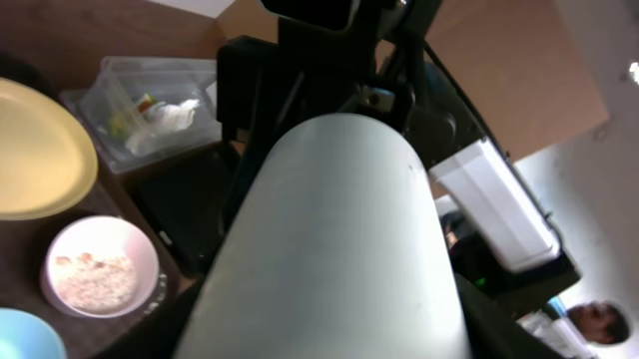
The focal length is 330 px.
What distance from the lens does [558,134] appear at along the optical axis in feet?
2.568

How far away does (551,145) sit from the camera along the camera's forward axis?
79.0cm

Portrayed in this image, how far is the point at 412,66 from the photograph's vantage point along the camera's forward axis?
0.733ft

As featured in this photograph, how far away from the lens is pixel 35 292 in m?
0.346

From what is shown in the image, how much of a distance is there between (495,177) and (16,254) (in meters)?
0.490

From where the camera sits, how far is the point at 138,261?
0.441m

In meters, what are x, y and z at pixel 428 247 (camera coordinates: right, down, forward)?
(0.028, 0.018, 0.085)

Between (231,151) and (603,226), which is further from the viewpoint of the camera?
(603,226)

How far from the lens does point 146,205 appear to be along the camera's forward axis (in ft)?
1.630

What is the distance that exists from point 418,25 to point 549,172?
297.0cm

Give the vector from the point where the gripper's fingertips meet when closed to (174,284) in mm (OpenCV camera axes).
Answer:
(-218, 122, 382)

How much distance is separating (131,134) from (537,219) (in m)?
0.547

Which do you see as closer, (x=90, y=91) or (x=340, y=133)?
(x=340, y=133)

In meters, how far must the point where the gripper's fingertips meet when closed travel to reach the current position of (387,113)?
0.104

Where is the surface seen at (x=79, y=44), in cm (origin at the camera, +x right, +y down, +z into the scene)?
(-40.5, -22.7, 53.6)

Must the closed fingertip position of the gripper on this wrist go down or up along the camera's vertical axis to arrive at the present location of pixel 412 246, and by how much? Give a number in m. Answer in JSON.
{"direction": "up", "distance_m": 0.017}

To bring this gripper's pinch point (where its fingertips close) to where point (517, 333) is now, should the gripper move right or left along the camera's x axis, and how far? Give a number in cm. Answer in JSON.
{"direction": "right", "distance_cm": 4.4}

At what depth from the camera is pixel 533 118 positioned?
787mm

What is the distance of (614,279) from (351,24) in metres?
3.541

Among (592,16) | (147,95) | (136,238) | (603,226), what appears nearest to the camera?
(136,238)

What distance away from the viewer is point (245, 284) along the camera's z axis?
0.233 feet

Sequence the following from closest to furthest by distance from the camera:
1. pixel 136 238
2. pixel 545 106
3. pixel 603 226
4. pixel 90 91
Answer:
pixel 136 238
pixel 90 91
pixel 545 106
pixel 603 226

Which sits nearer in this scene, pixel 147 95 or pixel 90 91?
pixel 90 91

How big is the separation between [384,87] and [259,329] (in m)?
0.134

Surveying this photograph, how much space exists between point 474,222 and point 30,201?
493mm

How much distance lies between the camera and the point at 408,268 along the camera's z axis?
0.074 m

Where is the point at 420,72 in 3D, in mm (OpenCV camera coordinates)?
(68, -74, 223)
